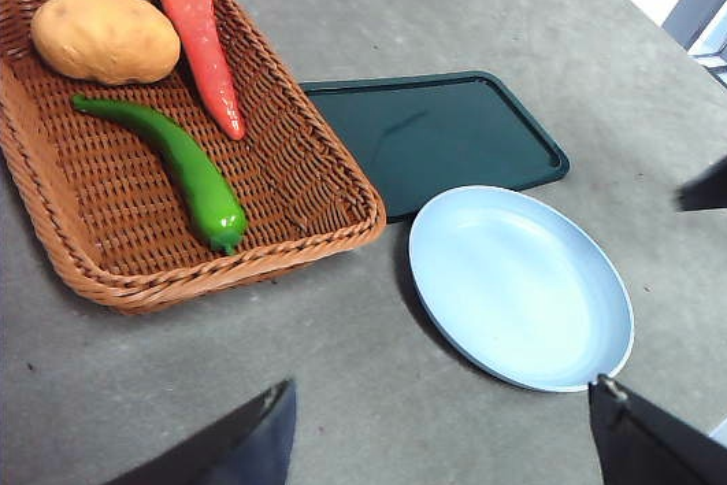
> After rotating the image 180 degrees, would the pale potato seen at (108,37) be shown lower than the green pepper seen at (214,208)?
Yes.
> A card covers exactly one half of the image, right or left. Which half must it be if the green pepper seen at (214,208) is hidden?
Left.
